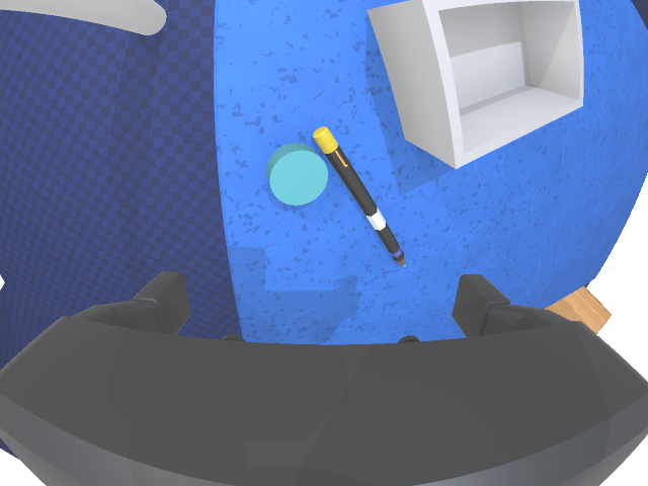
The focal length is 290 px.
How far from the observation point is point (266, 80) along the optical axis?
136 millimetres

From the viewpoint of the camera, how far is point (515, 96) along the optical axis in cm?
16.5

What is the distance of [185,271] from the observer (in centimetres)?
99.4

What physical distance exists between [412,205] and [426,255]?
2.44 inches

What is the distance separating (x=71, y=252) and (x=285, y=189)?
1.093m

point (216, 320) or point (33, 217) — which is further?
point (216, 320)

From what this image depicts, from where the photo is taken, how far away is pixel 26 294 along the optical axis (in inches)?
30.71

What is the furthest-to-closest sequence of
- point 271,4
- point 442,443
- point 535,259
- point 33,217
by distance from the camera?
point 33,217
point 535,259
point 271,4
point 442,443

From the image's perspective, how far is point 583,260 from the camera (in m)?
0.452

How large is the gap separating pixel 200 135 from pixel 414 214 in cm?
73.6

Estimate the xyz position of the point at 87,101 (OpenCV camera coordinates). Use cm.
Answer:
(-66.4, -39.7, 56.5)

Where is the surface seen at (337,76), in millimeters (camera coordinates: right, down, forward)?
(8, -93, 145)

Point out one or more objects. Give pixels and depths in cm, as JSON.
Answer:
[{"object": "pencil", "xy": [357, 190], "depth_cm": 18.2}, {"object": "cap", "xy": [297, 174], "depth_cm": 15.7}, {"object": "bin", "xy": [491, 67], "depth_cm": 16.0}]

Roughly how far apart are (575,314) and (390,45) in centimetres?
178.9

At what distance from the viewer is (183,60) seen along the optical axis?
0.612m

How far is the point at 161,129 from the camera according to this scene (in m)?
0.698

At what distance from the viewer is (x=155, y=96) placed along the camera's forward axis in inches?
25.21
